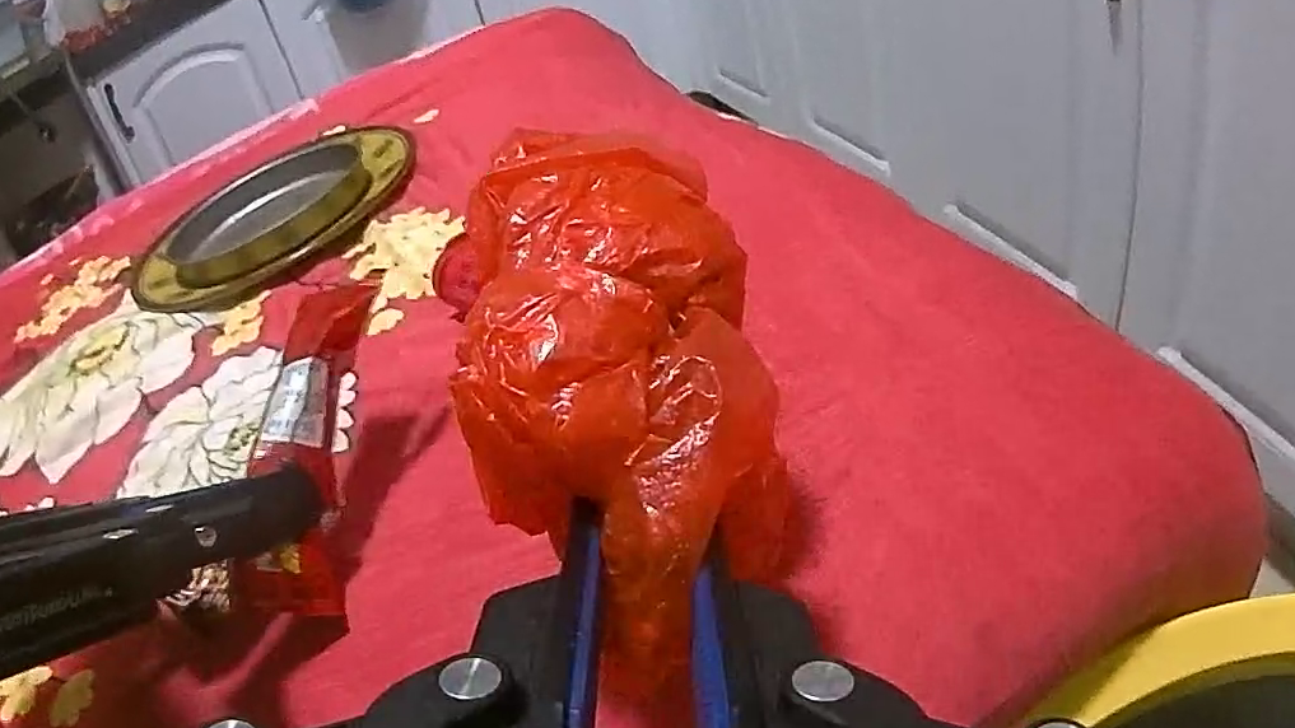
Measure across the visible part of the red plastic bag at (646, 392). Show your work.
Actual size ~ 4.9 cm
Edge pixels: (464, 435), (763, 365)
Size in the image = sqrt((763 - 464)**2 + (435 - 365)**2) = 307 px
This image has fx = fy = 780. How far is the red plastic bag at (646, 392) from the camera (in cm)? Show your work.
Distance = focal length * actual size / size in the image = 780 * 4.9 / 307 = 12.4 cm
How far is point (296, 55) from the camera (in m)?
1.40
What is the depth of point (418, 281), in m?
0.33
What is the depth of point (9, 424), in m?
0.32
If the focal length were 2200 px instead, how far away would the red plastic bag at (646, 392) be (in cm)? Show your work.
Distance = focal length * actual size / size in the image = 2200 * 4.9 / 307 = 35.1 cm
